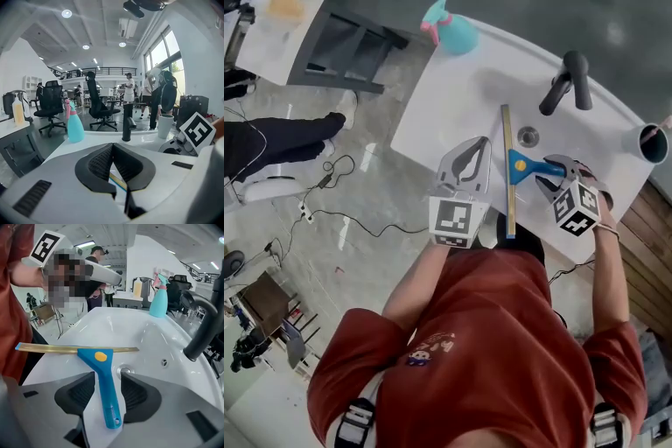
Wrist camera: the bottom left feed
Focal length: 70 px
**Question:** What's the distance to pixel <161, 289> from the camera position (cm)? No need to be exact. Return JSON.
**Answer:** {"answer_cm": 25}

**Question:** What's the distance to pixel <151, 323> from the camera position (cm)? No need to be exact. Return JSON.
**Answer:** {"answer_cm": 28}

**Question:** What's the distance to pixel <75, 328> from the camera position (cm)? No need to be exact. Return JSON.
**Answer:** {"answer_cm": 22}

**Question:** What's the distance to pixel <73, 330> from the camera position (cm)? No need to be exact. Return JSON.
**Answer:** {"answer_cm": 21}

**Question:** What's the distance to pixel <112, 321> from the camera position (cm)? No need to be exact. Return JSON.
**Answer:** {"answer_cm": 31}

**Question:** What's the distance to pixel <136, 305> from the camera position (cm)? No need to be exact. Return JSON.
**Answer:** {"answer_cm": 93}

